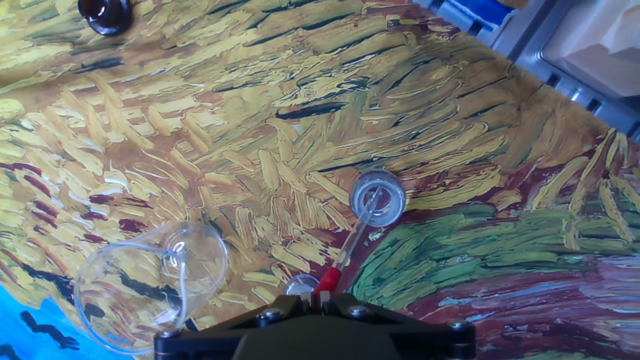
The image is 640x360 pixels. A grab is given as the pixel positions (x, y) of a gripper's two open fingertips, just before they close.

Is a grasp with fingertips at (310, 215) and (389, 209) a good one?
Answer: No

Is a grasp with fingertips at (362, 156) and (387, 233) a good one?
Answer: Yes

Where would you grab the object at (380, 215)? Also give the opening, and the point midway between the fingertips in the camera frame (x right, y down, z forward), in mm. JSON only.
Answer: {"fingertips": [[337, 197], [418, 191]], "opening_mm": 66, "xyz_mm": [44, 15, 367]}

